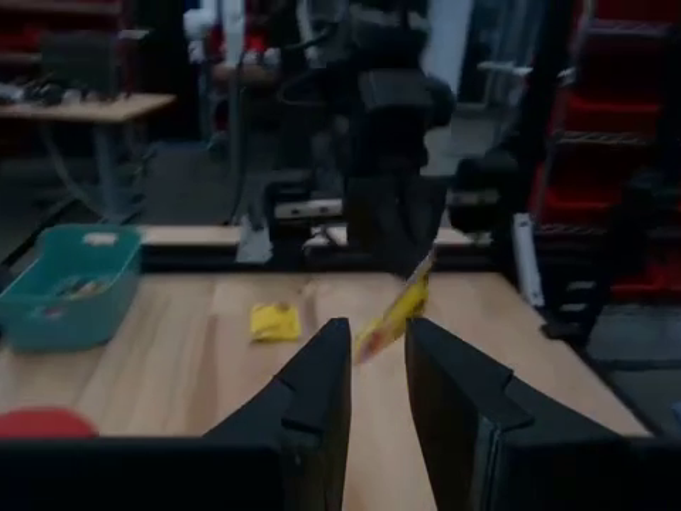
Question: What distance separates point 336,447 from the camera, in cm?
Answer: It's roughly 7.3 cm from the lens.

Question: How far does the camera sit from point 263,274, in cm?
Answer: It's roughly 73.1 cm from the lens.

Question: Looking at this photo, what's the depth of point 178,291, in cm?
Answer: Point 178,291 sits about 66.9 cm away.

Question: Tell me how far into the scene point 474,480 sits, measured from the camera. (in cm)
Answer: 6.7 cm or so.

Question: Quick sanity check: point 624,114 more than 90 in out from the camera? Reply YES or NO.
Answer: NO

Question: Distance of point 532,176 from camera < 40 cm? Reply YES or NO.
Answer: NO

